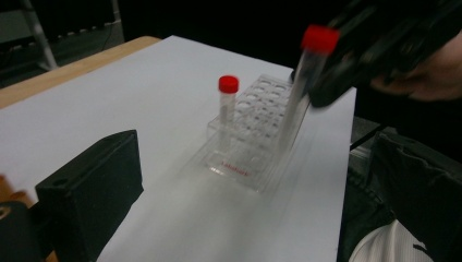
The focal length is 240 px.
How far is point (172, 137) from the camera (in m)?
0.352
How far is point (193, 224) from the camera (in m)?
0.251
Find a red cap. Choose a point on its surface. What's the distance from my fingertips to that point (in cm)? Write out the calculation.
Where the fingertips would meet: pixel (251, 147), depth ≈ 11.4 cm
Red cap: pixel (321, 36), depth ≈ 15.2 cm
Forward = object depth - fingertip depth = 15.2 - 11.4 = 3.8 cm
Right of the fingertips ≈ 4.9 cm
Down from the fingertips ≈ -6.8 cm
Distance = sqrt(forward^2 + right^2 + down^2) = sqrt(3.8^2 + 4.9^2 + (-6.8)^2) = 9.2 cm
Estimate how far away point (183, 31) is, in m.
1.234
